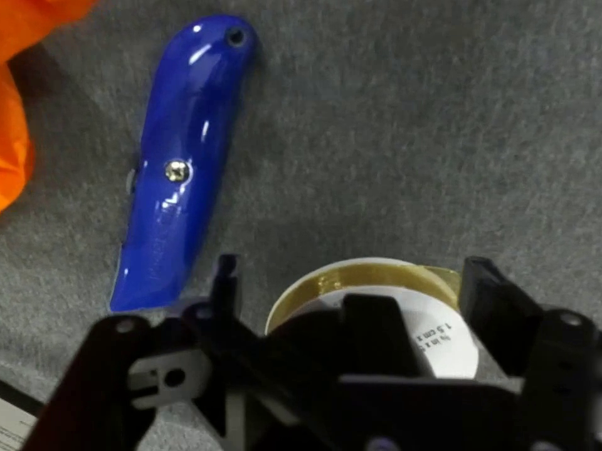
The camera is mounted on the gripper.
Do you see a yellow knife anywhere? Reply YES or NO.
NO.

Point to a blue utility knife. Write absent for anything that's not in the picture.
(183,163)

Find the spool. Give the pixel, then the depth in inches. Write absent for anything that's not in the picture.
(435,336), 7 inches

